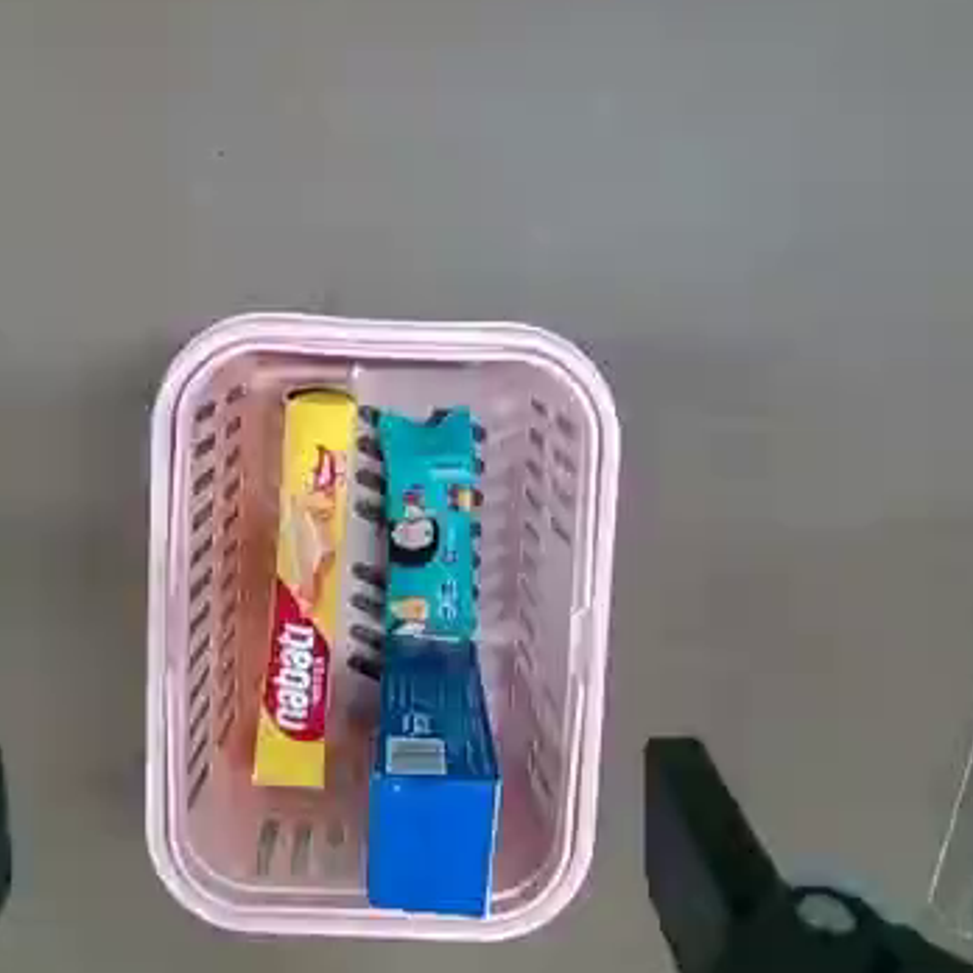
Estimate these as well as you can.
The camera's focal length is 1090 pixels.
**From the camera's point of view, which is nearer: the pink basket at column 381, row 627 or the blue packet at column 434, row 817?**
blue packet

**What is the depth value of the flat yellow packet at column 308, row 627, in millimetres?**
525

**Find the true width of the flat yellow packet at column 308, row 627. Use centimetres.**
3.3

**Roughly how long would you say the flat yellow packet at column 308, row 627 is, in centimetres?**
19.9

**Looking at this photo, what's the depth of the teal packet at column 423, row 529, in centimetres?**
58.1

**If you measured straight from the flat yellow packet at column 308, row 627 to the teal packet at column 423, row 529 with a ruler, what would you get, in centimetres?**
8.9

